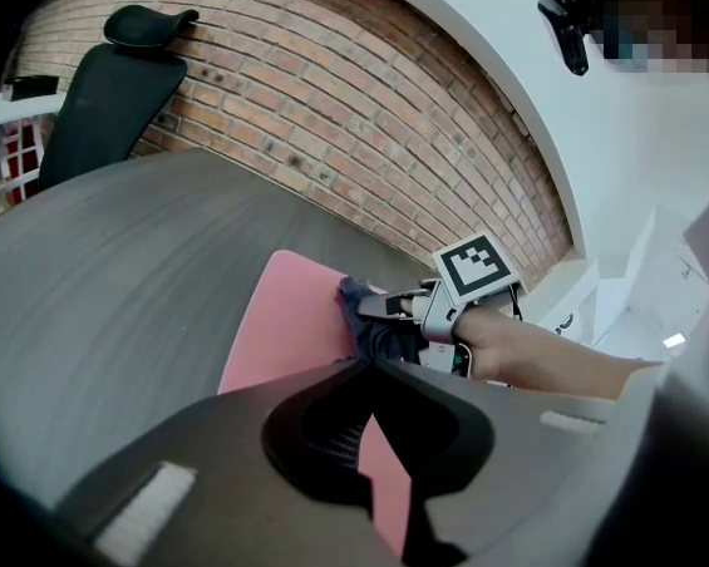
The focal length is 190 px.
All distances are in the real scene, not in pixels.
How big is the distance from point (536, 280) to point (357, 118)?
1.36m

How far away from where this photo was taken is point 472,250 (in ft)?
0.53

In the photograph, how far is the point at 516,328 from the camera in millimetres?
133

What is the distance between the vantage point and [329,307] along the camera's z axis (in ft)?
0.89

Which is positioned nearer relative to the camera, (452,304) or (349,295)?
(452,304)

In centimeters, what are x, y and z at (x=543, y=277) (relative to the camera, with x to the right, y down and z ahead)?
(126.0, -1.5, 91.3)

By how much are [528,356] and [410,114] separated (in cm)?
63.4

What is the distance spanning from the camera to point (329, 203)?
1.887 ft

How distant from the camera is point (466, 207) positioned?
1.998ft

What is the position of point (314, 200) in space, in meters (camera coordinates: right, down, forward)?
(-0.131, -0.264, 0.563)

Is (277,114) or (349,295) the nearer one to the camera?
(349,295)

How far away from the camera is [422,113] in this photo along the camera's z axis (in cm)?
41.1

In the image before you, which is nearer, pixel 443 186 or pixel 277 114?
pixel 277 114

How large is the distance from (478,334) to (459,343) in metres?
0.02

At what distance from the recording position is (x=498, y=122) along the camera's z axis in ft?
1.33

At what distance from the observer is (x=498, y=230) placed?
0.68 meters

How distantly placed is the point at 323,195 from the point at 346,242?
0.662ft

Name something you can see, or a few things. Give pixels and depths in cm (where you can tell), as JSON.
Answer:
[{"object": "grey table", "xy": [93, 305]}, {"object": "black office chair", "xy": [117, 90]}, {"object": "brick wall", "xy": [344, 117], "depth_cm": 41.8}]
